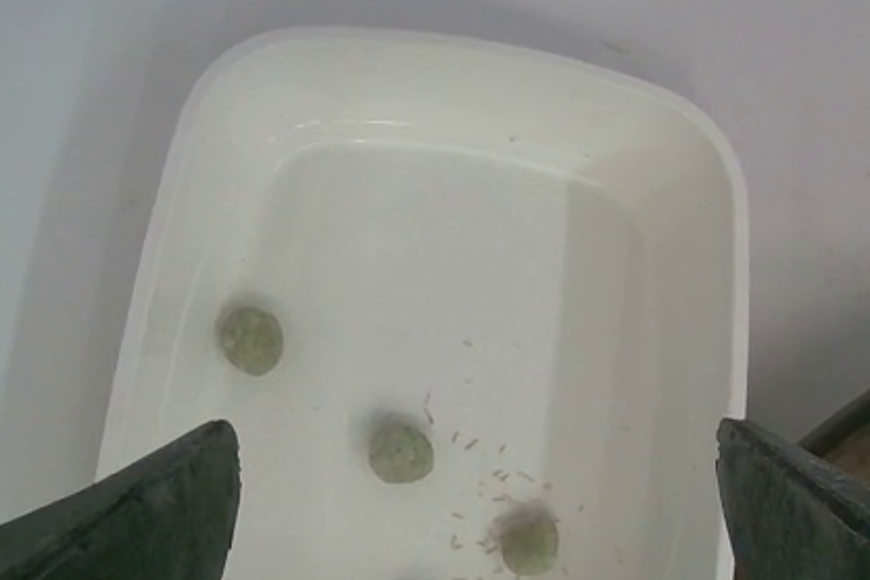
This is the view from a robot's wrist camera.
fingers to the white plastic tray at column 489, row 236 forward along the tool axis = 0.255 meters
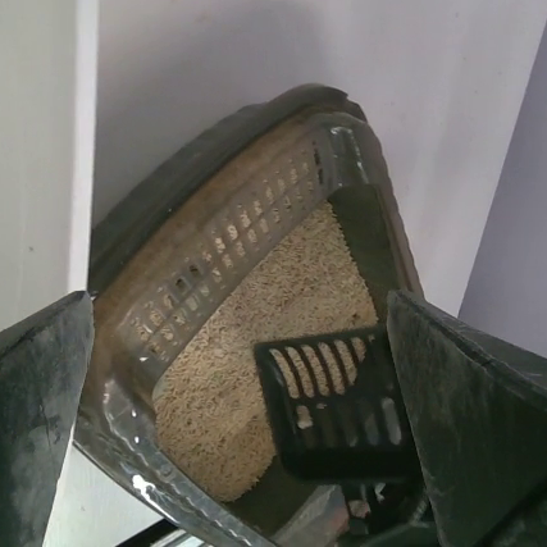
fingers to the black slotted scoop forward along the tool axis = 0.041 meters
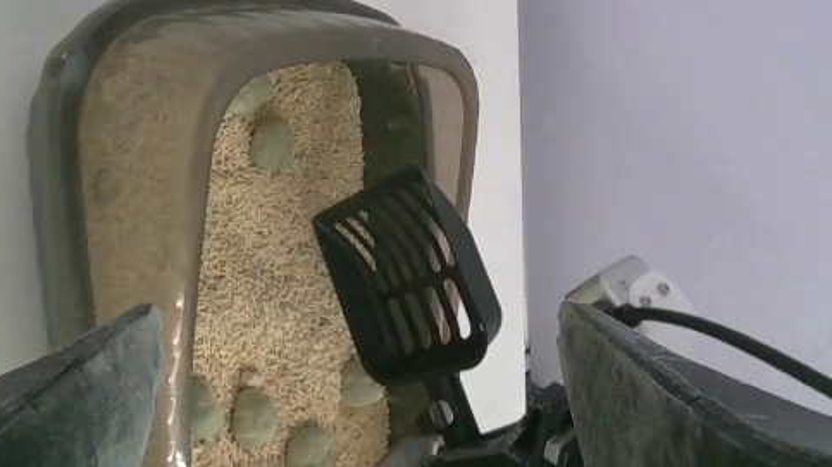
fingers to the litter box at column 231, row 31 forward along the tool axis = 0.142 meters
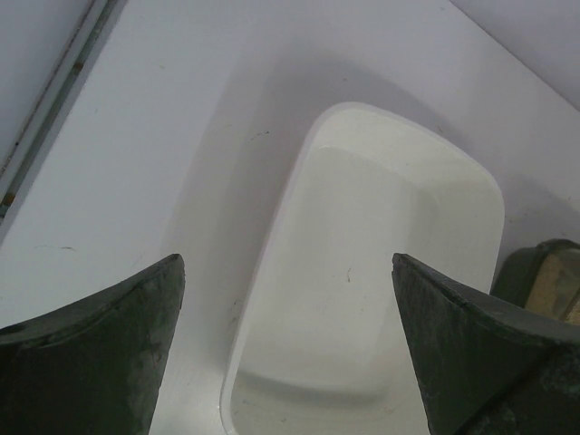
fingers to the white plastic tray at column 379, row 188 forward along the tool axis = 0.232 meters
